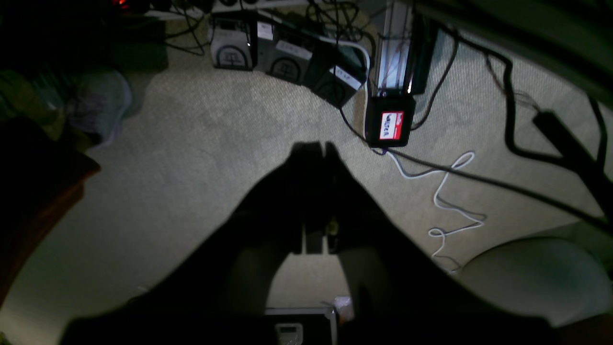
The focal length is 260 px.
Q1. So how far away from us is point (155, 109) in this picture, in meters? Just the number.
A1. 0.650

Q2. Give the depth of point (544, 99) relative to the camera. In meters, please. Just the number.
A2. 0.650

Q3. distance from camera to point (257, 124), in meters? Just the number.
A3. 0.672

Q4. Camera-to-point (383, 135) range, in meters? Just the number.
A4. 0.648

Q5. Tell me the distance from the camera to point (128, 193). In meters, please. Just the number.
A5. 0.815

Q6. what is distance of point (425, 184) to the camera
In meters, please. Just the number.
A6. 0.813

